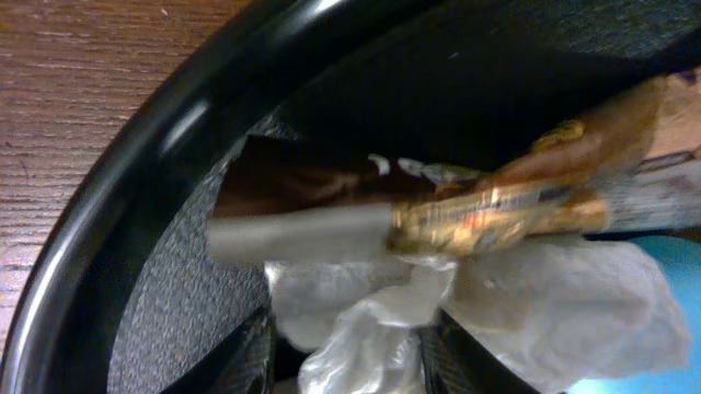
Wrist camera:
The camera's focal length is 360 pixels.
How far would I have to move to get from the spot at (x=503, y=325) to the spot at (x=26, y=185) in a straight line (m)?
The distance of the spot at (x=503, y=325) from the spot at (x=26, y=185) is about 0.124 m.
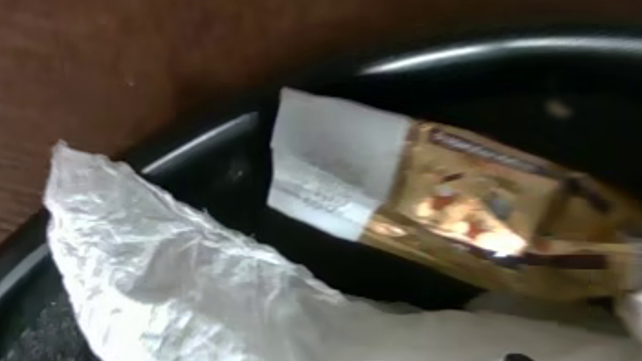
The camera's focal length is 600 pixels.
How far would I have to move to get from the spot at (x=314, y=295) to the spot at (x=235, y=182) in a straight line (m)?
The distance of the spot at (x=314, y=295) from the spot at (x=235, y=182) is about 0.035 m.
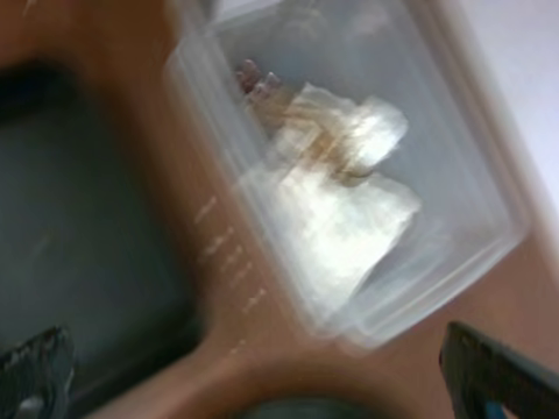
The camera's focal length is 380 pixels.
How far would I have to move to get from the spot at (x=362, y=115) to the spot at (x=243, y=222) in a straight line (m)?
The distance of the spot at (x=362, y=115) from the spot at (x=243, y=222) is about 0.186 m.
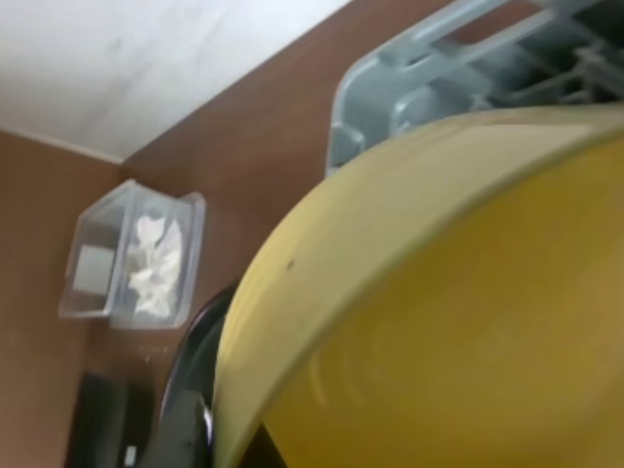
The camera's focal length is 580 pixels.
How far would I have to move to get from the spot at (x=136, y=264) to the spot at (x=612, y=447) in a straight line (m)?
The distance of the spot at (x=136, y=264) from the spot at (x=612, y=447) is about 0.799 m.
